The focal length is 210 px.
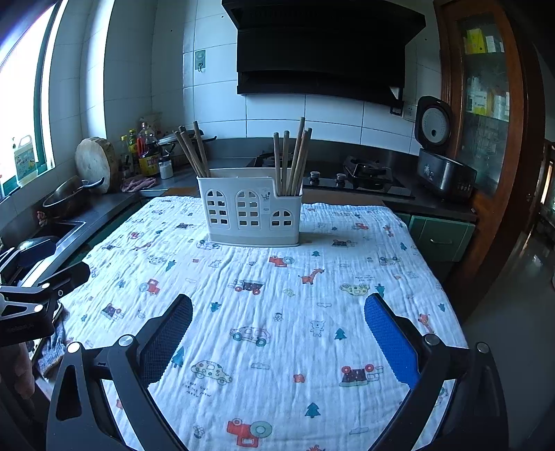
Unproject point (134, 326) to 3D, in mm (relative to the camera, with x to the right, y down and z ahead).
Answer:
(-212, 135, 247)

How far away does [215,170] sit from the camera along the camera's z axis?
407mm

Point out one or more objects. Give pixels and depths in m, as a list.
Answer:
- stove (354, 177): 0.879 m

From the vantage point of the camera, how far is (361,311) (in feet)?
0.94

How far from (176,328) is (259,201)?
1.023 ft

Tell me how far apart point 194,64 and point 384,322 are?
1435mm

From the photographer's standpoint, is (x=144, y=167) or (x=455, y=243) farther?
(x=144, y=167)

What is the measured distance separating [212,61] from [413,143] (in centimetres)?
128.1

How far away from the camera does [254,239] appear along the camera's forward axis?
0.42m

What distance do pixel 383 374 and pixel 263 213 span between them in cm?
32.3

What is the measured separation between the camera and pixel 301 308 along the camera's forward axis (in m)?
0.29

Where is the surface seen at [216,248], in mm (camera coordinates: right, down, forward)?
(-121, 25, 421)

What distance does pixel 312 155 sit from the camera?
3.696 feet

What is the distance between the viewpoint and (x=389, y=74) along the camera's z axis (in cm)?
75.3

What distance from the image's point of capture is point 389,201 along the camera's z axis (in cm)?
70.2

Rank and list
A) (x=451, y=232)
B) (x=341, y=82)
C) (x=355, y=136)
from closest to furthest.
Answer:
1. (x=451, y=232)
2. (x=341, y=82)
3. (x=355, y=136)

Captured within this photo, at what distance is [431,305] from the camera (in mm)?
278

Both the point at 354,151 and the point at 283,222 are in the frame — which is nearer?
the point at 283,222
